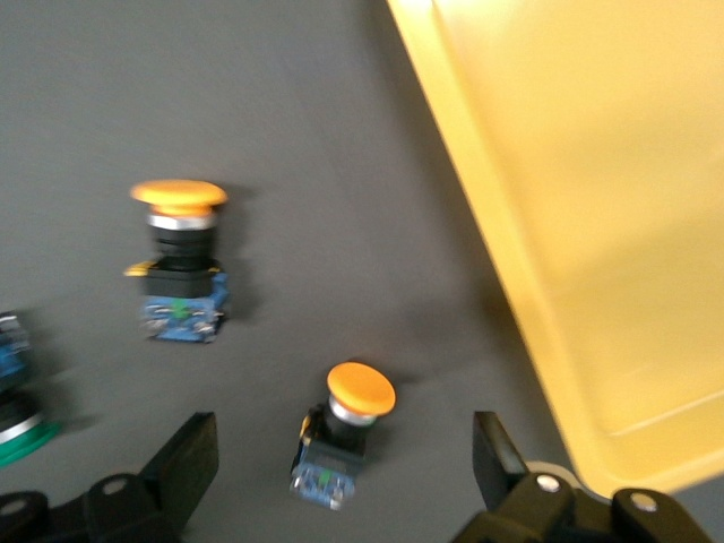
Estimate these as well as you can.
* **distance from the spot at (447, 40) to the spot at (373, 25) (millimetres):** 36
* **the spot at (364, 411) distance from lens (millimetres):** 224
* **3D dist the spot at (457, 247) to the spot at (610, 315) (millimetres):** 98
